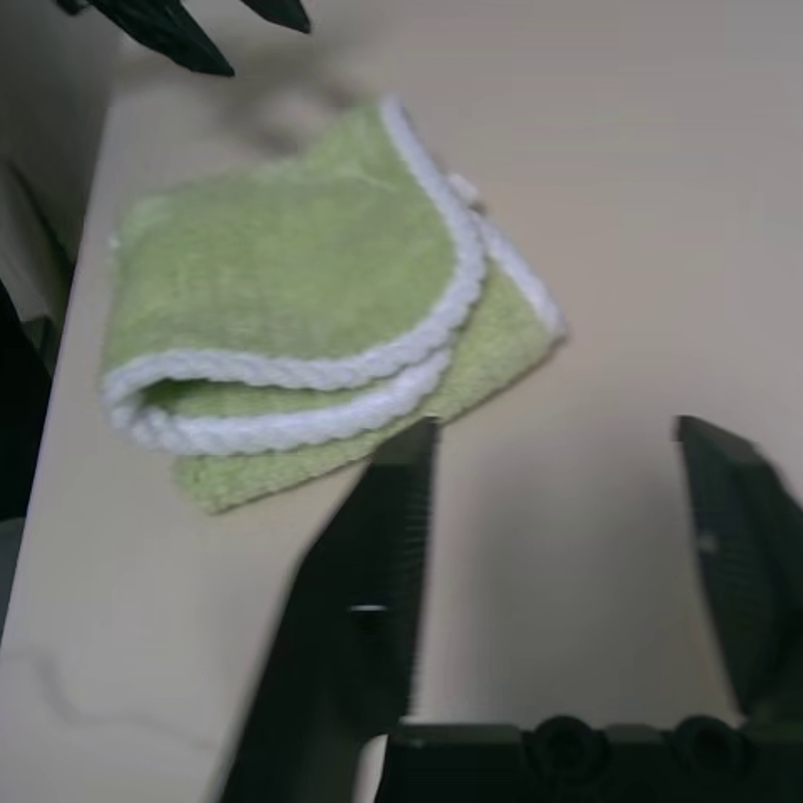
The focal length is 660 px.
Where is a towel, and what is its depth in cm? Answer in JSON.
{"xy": [320, 300], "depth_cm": 20.4}
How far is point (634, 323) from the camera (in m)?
0.225
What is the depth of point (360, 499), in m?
0.096
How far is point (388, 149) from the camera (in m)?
0.248
